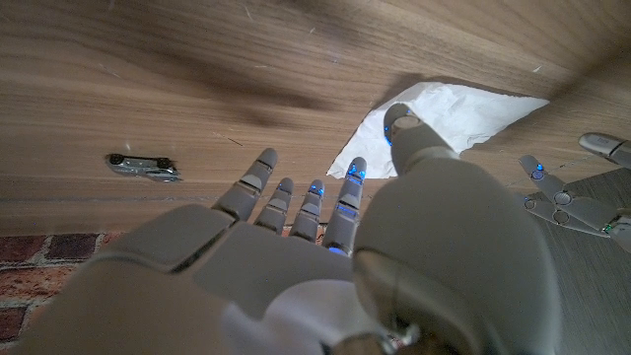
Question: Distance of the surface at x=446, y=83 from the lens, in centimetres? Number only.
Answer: 19.9

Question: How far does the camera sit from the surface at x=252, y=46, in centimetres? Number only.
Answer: 15.1

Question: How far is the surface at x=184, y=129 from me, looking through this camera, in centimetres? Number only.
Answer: 22.3

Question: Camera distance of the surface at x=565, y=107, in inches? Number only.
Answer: 10.3

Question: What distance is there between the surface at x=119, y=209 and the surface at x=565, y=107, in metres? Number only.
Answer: 0.690

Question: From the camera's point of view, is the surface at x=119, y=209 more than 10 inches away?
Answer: yes

